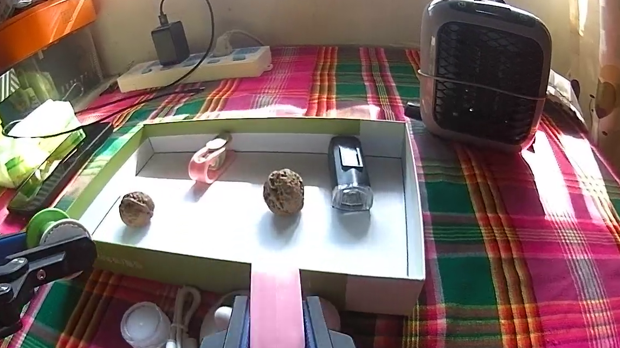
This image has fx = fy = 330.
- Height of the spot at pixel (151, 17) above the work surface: 10 centimetres
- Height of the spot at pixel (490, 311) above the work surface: 0 centimetres
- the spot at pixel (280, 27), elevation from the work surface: 4 centimetres
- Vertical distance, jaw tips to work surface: 5 centimetres
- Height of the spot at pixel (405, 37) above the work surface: 2 centimetres
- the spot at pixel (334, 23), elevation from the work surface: 4 centimetres
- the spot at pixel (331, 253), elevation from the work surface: 0 centimetres
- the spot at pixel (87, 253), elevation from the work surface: 5 centimetres
